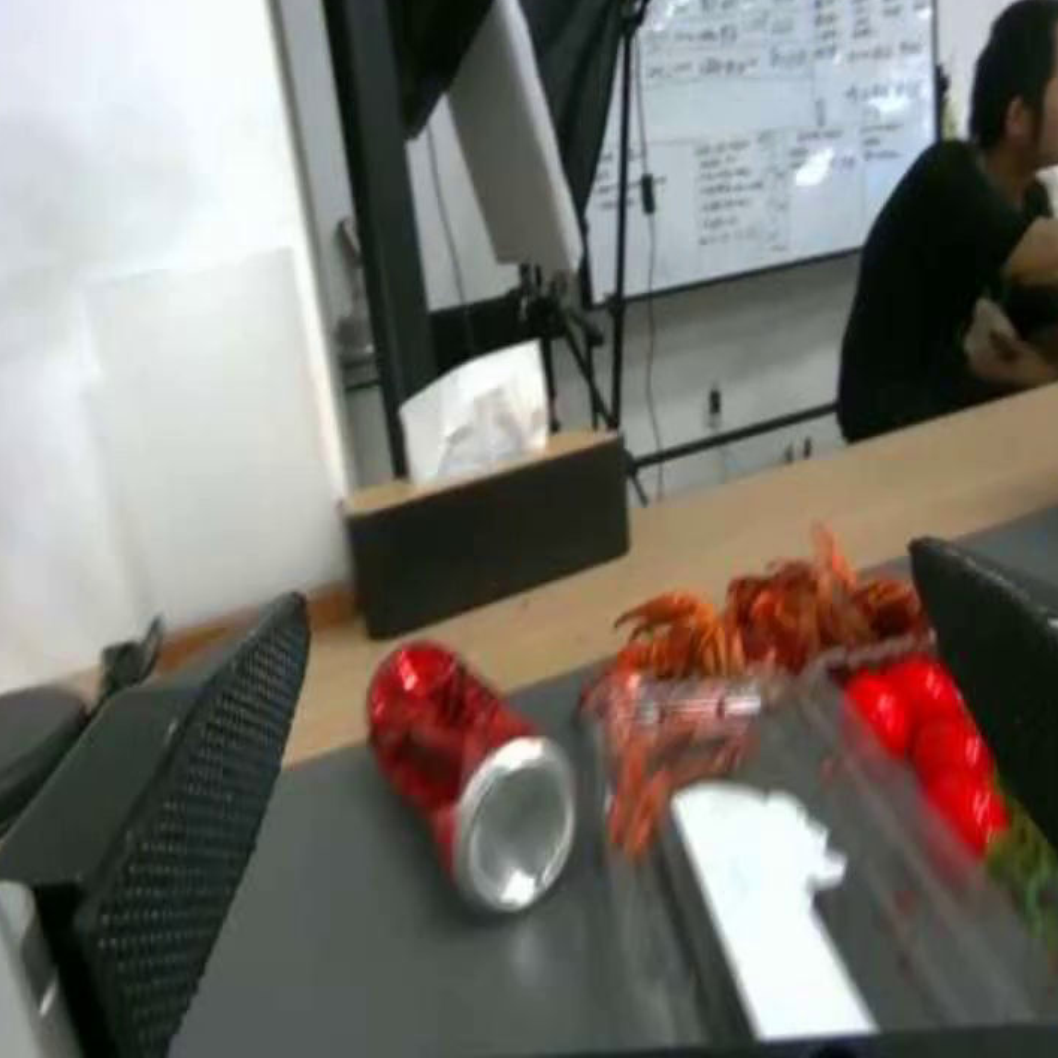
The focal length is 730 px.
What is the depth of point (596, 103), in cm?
123.6
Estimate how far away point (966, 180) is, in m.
1.653
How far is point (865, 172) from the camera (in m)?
2.824
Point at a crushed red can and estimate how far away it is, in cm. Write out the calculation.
Position in the image: (493, 786)
Edges: (415, 809), (535, 730)
Apparent span = √((535 - 415)² + (809 - 730)²) = 144 px
Physical span ≈ 6.4 cm
Distance from the camera = focal length × physical span / apparent span = 730 × 6.4 / 144 = 32.4 cm
